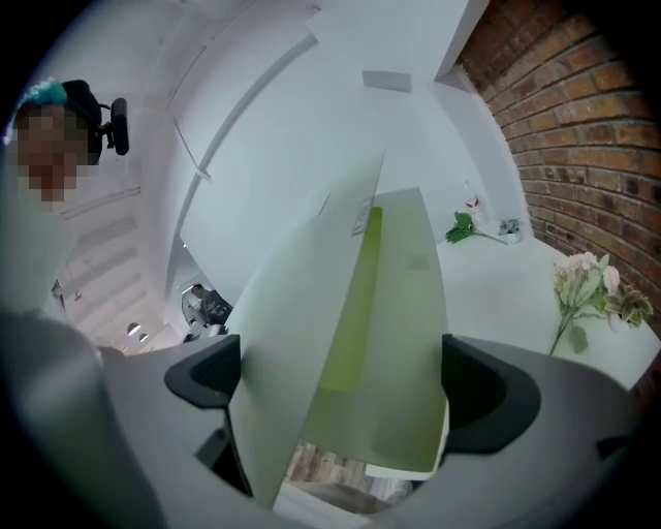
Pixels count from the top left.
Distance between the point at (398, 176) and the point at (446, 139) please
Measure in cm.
My estimate is 30.2 centimetres.
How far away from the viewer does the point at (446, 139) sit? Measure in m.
That's 0.518 metres.
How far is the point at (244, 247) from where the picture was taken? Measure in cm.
Approximately 117.5 centimetres.
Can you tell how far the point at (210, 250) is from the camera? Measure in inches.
Its depth is about 52.5 inches.
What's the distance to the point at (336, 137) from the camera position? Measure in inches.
27.3 inches or so.
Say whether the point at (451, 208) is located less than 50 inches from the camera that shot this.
yes
